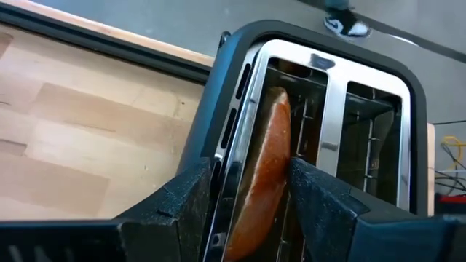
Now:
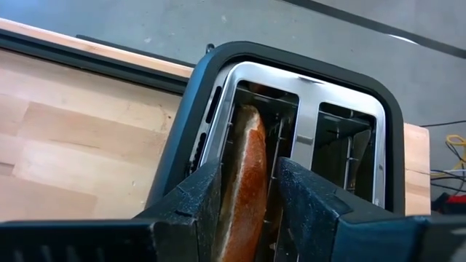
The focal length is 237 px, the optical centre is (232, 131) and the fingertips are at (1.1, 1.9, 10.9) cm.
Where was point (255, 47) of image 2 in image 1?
[284, 26]
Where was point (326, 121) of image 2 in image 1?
[351, 103]
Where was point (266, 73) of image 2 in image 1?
[296, 50]
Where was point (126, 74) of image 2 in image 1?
[140, 58]
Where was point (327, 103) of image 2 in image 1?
[354, 82]
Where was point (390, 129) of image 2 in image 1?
[414, 111]
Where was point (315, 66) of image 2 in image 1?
[342, 47]
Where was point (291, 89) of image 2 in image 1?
[320, 68]
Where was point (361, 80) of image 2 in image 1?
[386, 61]
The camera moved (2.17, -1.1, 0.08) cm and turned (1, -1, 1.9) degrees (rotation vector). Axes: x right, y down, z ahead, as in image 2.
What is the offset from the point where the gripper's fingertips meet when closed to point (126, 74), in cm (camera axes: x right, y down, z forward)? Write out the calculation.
Same point in image 1: (140, 58)
Lens distortion: small
Corrected for the turn = (140, 58) rotated by (-1, 1, -1.9) degrees = (143, 66)
Parallax in x = 143 - 126 = 17 px
Pixels from centre = 143 - 232 = -89 px
Depth = (focal length * move right - pixels from centre * move ahead) / parallax = (237 * 2.17 - (-89) * 0.08) / 17 = (514.29 - (-7.12)) / 17 = 521.41 / 17 = 30.7 cm
Right of the camera ~ -13.8 cm
Down from the camera ~ -7.5 cm
From the fingertips = (right, down, depth) - fingertips = (-13.8, -7.5, 30.7) - (1.1, 1.9, 10.9) = (-14.9, -9.4, 19.8) cm
Between the fingers? no
